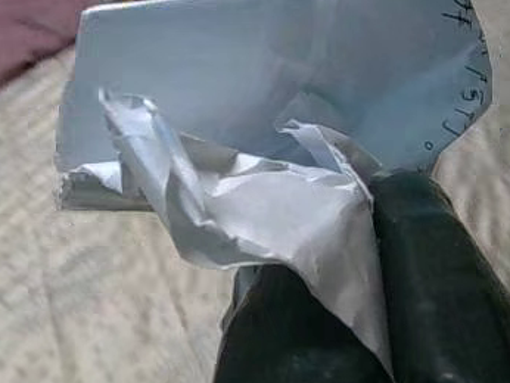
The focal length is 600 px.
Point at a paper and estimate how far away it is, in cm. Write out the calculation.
Location: (289, 71)
Endpoints: (93, 9), (447, 143)
Size in pixels = sqrt((447 - 93)**2 + (143 - 9)**2) = 379 px
True size ~ 6.7 cm
Distance from the camera = focal length * true size / size in pixels = 600 * 6.7 / 379 = 10.6 cm
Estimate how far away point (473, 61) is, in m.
0.111
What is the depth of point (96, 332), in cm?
48.7
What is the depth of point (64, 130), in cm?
10.5
